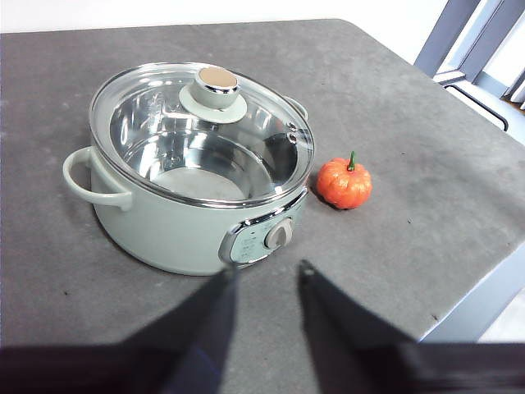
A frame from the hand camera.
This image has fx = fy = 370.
Q1. To tow the orange pumpkin closer to the centre of the photo, which side of it should the rope be tied to, right or left?
A1. Left

Q2. Pulling the orange pumpkin to centre it in the picture: is the leading edge its left or right side?
A2. Left

Q3. Could the robot's hand more easily wrap fully around the knob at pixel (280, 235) than around the orange pumpkin?
A3. Yes

